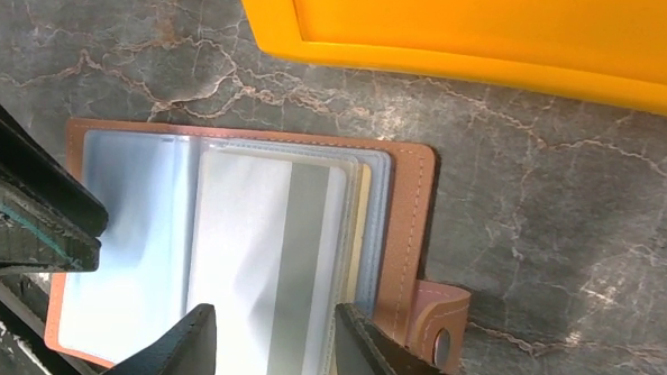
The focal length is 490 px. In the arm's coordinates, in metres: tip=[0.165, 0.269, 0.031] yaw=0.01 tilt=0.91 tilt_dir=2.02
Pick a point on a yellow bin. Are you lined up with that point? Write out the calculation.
Yellow bin: at (633, 47)
Spot straight below the gripper: (298, 305)
Offset right in the image ≈ 0.085 m
Offset up in the image ≈ 0.061 m
Image right, in the arm's axes = (cos(yaw), sin(yaw)) = (cos(0.01), sin(0.01)) = (1.000, 0.010)
Image up, in the arm's axes = (-sin(yaw), cos(yaw)) = (-0.010, 1.000)
Move = offset right · image right + offset up · image up = 0.085 · (1.000, 0.010) + 0.061 · (-0.010, 1.000) = (0.084, 0.062) m
Target = tip + move = (0.165, 0.269) + (0.084, 0.062) = (0.249, 0.331) m
Distance to move = √(0.084² + 0.062²) = 0.104 m
Lined up (within 0.02 m)? 0.104 ≥ 0.02, so no
